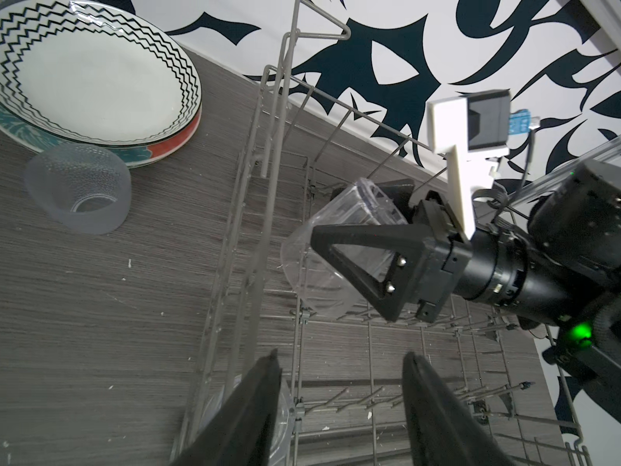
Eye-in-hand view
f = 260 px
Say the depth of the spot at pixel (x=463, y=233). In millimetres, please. 168 mm.
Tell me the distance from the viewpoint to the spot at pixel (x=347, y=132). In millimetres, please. 600 mm.
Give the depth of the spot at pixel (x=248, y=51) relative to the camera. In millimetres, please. 494 mm.
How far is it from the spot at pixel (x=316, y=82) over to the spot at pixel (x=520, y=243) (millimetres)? 489 mm.
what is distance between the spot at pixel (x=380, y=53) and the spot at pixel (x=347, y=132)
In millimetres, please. 164 mm.
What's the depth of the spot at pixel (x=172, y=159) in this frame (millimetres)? 398 mm.
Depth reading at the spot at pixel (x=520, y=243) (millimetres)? 188 mm.
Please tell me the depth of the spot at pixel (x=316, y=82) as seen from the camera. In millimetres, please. 539 mm.
